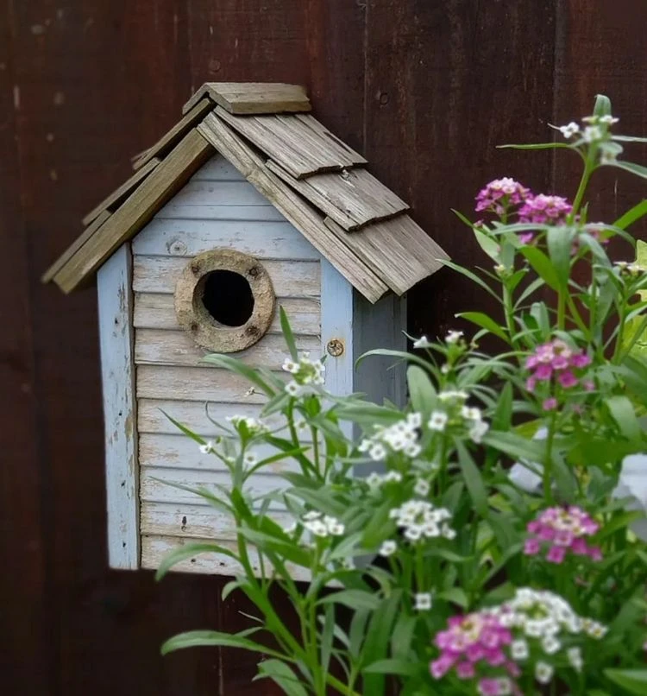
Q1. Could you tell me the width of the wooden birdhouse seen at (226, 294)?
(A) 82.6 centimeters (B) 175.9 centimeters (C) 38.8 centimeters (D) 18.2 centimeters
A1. D

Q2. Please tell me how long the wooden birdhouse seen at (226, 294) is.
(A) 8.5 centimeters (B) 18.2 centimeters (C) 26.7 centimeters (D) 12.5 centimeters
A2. C

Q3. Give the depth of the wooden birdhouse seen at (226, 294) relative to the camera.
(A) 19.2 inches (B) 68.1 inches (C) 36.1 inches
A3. C

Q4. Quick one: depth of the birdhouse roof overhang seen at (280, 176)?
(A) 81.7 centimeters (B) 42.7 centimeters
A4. A

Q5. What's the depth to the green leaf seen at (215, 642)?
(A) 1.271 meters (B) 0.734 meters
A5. B

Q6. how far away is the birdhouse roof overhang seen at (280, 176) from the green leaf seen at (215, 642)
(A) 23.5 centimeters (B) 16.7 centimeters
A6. A

